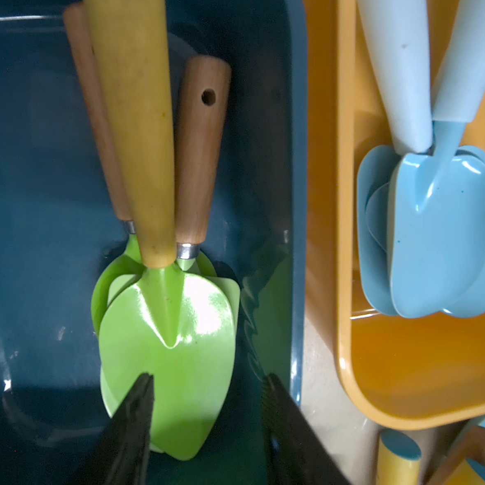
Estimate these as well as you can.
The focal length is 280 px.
Input: I want to touch the yellow handle located at (126, 15). How should I move, in my own frame? Round it.
Output: 2 centimeters to the left / 10 centimeters up / 3 centimeters forward.
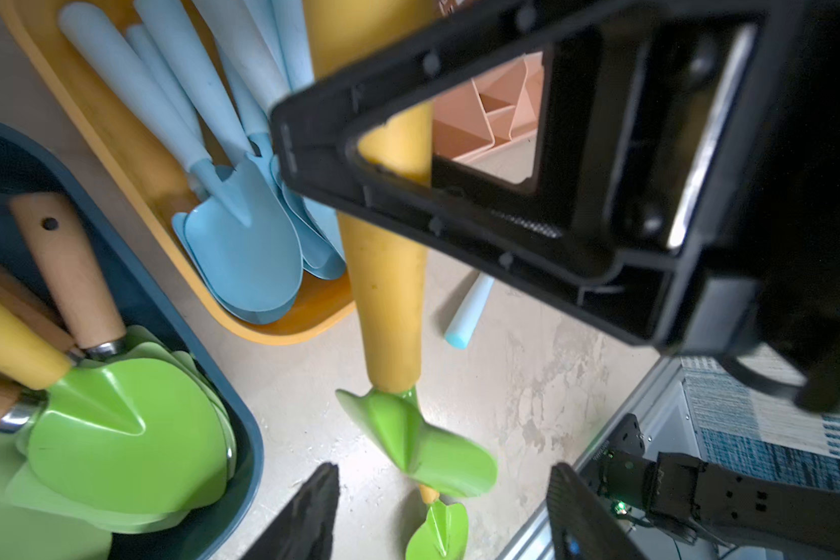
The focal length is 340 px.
Input: I want to touch the yellow tray located at (140, 164). How should I move, in my own frame? Round it.
Output: 21 centimeters to the left / 5 centimeters up / 17 centimeters forward.
